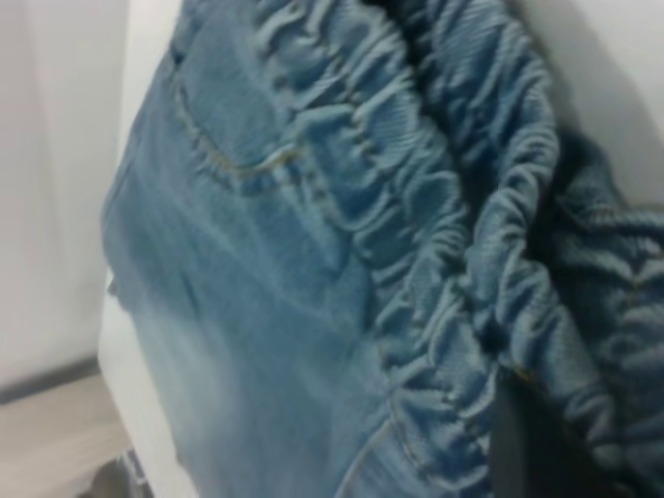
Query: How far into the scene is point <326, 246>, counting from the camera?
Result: 17.2 centimetres
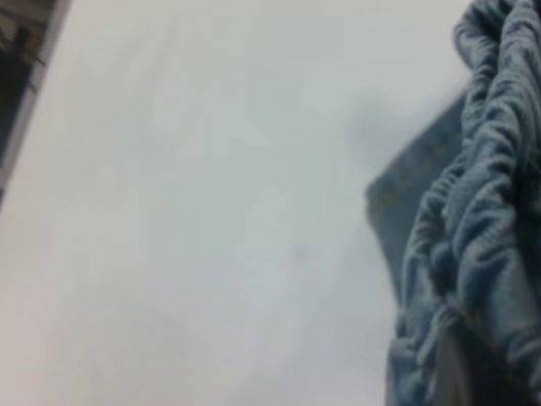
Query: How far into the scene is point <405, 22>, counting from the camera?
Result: 34.6 centimetres
